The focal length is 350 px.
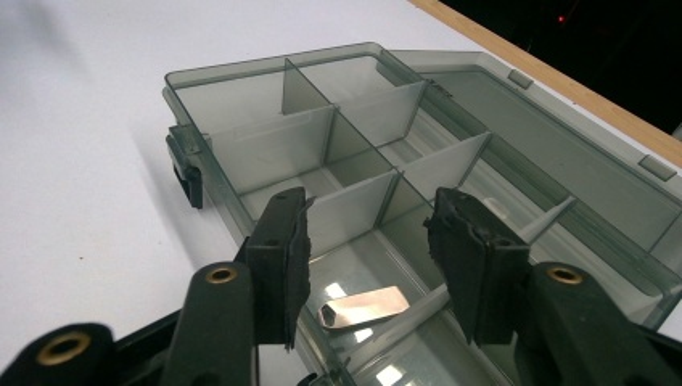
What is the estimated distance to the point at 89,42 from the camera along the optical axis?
0.800 feet

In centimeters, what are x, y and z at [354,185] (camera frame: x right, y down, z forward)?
(0.6, -0.3, 13.6)

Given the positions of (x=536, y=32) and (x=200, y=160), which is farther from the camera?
(x=536, y=32)

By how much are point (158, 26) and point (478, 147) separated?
0.26 metres

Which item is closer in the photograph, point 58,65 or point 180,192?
point 180,192

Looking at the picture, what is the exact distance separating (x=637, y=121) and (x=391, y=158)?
292 millimetres

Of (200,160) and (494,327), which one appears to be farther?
(200,160)

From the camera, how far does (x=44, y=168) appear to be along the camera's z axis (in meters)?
0.17

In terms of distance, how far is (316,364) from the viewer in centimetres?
9.8

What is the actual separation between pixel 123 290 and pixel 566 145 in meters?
0.28

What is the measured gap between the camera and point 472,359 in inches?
5.50

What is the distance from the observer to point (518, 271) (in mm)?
69

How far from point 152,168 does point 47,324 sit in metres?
0.08

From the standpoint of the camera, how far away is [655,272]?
129mm

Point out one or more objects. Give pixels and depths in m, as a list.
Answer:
- dark latch (190, 172): 0.145 m
- upright dividers (346, 206): 0.142 m
- small shiny metal clip (364, 307): 0.142 m

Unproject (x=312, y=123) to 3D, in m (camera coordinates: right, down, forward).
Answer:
(-0.013, -0.033, 0.167)

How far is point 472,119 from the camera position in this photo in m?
0.18

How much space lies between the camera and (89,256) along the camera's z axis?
0.14 meters
